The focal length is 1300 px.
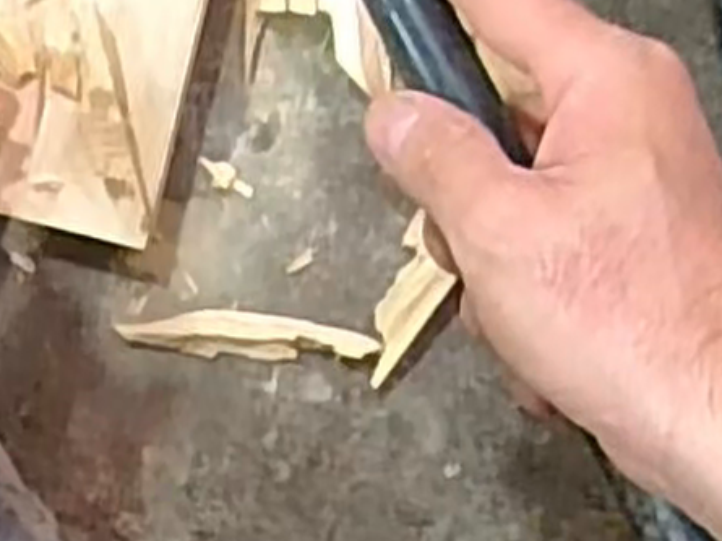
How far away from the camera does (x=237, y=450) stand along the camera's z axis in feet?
1.75

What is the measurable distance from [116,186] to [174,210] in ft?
0.12

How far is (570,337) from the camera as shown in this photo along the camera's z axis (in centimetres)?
28.4

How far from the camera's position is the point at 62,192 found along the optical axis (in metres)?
0.51

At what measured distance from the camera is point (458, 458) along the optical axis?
53.0 cm

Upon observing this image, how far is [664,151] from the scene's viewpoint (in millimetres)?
289

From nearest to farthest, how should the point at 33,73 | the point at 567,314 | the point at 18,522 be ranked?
the point at 567,314 → the point at 18,522 → the point at 33,73

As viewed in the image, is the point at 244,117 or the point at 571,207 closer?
the point at 571,207

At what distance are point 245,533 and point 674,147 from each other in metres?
0.30

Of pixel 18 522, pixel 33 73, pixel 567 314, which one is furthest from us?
pixel 33 73

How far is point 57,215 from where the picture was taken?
509 mm

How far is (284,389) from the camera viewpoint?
0.53 meters

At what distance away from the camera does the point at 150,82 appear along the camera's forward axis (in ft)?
1.66

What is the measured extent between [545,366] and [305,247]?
0.25 m

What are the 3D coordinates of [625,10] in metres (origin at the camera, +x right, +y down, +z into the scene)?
(0.105, -0.104, 0.520)

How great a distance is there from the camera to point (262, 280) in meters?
0.53

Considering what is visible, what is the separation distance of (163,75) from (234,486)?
0.17 meters

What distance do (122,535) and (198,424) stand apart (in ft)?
0.18

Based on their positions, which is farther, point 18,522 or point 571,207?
point 18,522

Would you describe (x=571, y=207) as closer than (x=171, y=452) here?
Yes

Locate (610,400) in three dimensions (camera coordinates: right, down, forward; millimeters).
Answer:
(53, 28, 283)

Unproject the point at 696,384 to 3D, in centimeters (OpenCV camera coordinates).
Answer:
(6.9, 2.3, 27.5)

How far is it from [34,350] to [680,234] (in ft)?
1.09
